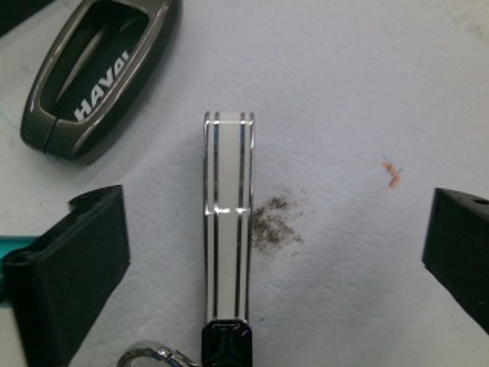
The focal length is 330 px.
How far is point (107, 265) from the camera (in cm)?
8.2
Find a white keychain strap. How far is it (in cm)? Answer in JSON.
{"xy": [228, 213], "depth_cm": 11.3}
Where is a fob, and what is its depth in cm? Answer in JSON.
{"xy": [98, 72], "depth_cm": 13.0}
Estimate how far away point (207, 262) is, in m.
0.112
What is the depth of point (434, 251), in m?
0.092
